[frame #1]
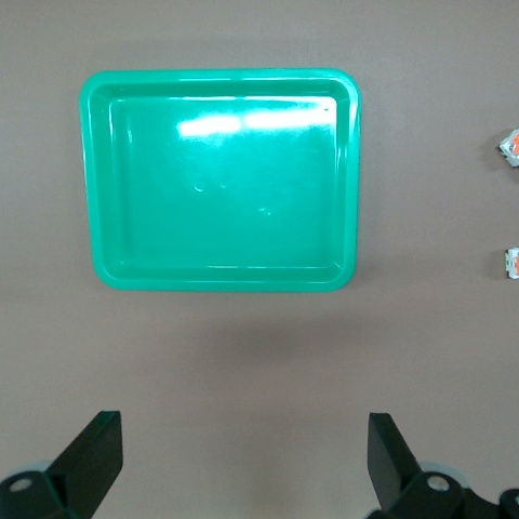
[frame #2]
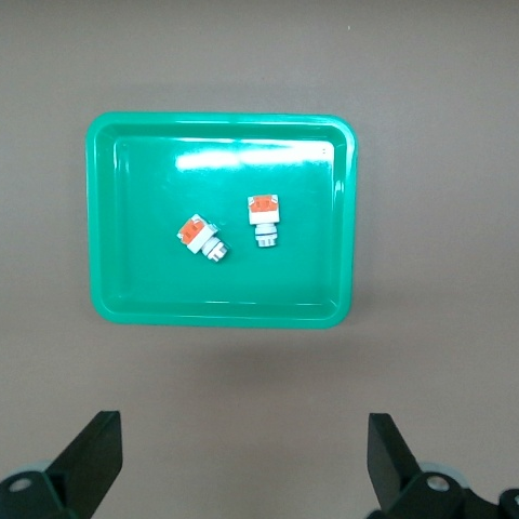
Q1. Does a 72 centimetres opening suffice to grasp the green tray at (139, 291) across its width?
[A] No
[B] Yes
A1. [B]

